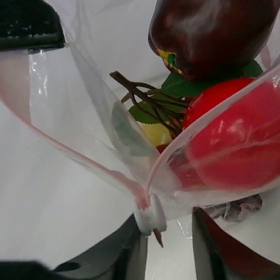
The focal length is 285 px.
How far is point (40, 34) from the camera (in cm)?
10.3
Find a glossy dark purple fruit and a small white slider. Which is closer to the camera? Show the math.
Glossy dark purple fruit: pixel (213, 29), depth ≈ 15.4 cm
Small white slider: pixel (151, 216), depth ≈ 12.2 cm
Comparison: 12.2 < 15.4
Closer to the camera: small white slider
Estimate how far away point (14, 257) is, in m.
0.423
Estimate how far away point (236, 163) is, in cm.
17.2
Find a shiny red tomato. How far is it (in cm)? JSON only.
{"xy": [246, 134], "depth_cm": 16.1}
